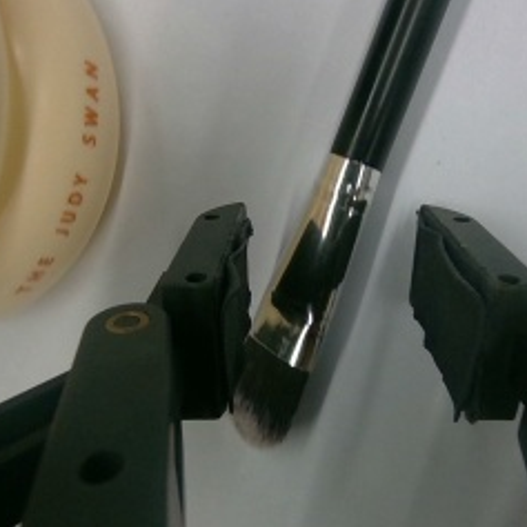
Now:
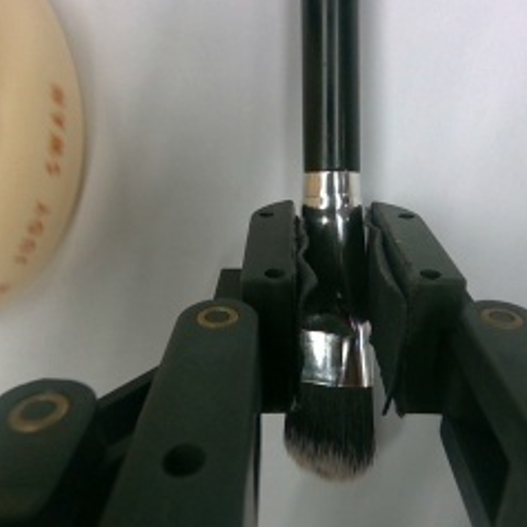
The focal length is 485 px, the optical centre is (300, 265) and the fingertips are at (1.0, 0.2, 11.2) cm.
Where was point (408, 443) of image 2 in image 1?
[479, 446]
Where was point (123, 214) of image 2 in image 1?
[163, 192]
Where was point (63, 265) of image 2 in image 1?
[109, 240]
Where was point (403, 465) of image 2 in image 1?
[475, 466]
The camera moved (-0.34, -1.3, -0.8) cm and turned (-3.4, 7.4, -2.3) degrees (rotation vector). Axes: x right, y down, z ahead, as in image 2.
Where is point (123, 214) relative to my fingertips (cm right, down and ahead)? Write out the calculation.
In image 1: (163, 192)
Lens distortion: small
Without the rotation = (163, 192) rotated by (3.4, -7.4, 2.3) degrees = (94, 151)
Parallax in y = 151 − 214 = -63 px
Pixels from centre = 151 − 265 = -114 px
Depth = (focal length × move down − pixels from centre × move ahead) ÷ parallax = (485 × (-1.3) − (-114) × (-0.8)) ÷ (-63) = (-630.5 − 91.2) ÷ (-63) = -721.7 ÷ (-63) = 11.5 cm
Right of the camera = (x − centre x) × depth ÷ focal length = (123 − 300) × 11.5 ÷ 485 = -4.2 cm
Down from the camera = (y − centre y) × depth ÷ focal length = (214 − 265) × 11.5 ÷ 485 = -1.2 cm
Offset = (right, down, depth) − fingertips = (-4.2, -1.2, 11.5) − (1.0, 0.2, 11.2) = (-5.2, -1.4, 0.3) cm
Would the fingertips close on that exact spot? no
